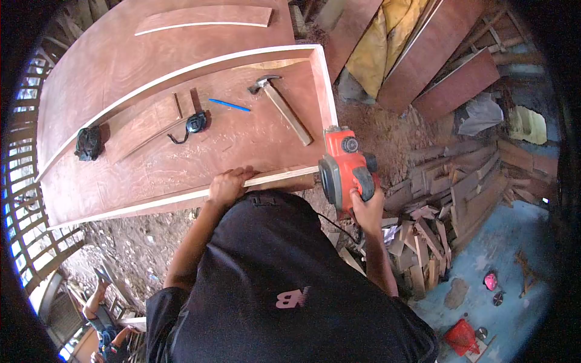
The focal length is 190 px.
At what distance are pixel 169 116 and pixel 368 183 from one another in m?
0.575

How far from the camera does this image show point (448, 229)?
141.2cm

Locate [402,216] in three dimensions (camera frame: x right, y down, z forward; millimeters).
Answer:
(1134, 324, 1593)

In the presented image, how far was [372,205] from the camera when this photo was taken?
38.1 cm

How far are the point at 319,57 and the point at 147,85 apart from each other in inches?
20.80

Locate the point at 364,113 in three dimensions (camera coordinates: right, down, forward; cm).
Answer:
(66.6, -62.4, 146.4)

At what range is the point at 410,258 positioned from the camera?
58.65 inches

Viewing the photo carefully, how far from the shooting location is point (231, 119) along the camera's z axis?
0.535 meters

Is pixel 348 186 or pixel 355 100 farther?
pixel 355 100

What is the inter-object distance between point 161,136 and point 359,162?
0.615 meters

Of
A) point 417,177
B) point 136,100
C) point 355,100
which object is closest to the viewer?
point 136,100

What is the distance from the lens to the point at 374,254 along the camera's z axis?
0.380 meters

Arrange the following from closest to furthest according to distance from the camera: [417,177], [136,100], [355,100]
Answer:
[136,100] → [355,100] → [417,177]

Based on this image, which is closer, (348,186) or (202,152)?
(348,186)

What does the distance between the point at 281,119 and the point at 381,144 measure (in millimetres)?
1427

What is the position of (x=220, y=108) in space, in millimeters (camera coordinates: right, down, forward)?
(-213, -234, 520)

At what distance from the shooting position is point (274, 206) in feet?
1.353

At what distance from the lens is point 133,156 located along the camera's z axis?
50.5cm

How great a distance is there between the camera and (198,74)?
17.38 inches

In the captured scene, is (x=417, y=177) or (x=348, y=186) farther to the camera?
(x=417, y=177)

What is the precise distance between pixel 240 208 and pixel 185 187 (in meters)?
0.299

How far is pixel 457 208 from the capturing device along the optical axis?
4.573 ft

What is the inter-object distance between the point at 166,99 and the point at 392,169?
1.921m
